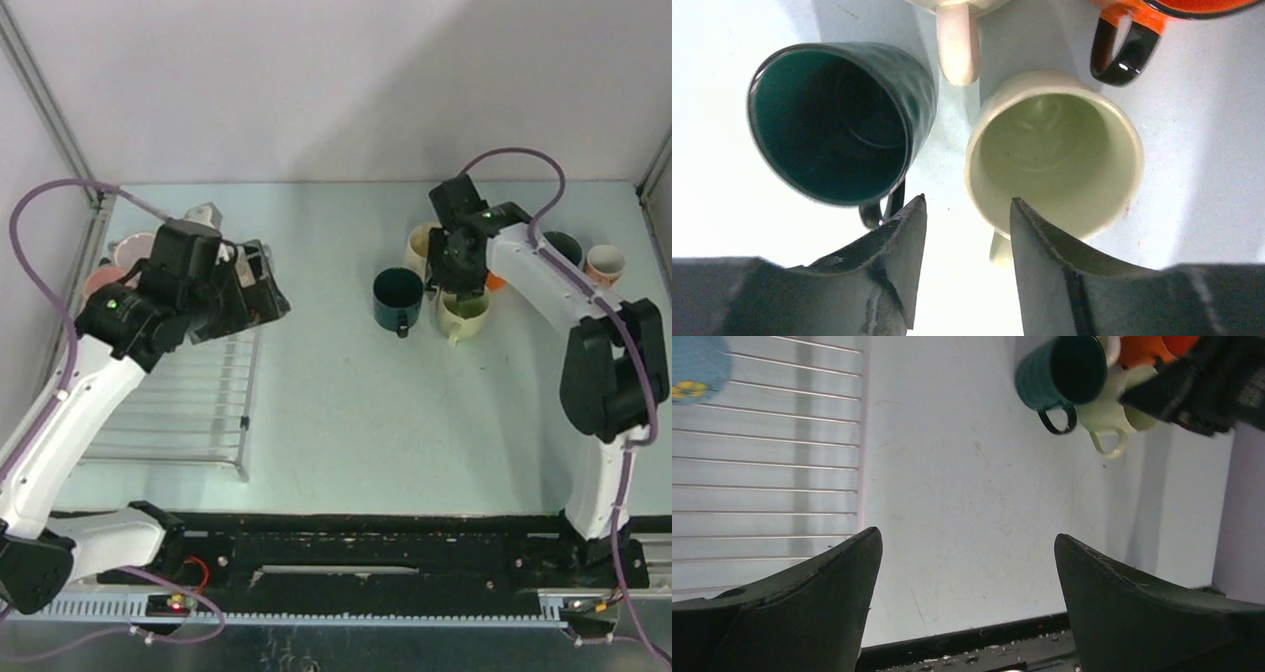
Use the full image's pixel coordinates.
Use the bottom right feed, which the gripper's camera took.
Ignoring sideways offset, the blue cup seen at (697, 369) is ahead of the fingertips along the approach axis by 194 millimeters.
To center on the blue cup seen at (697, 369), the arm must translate left.
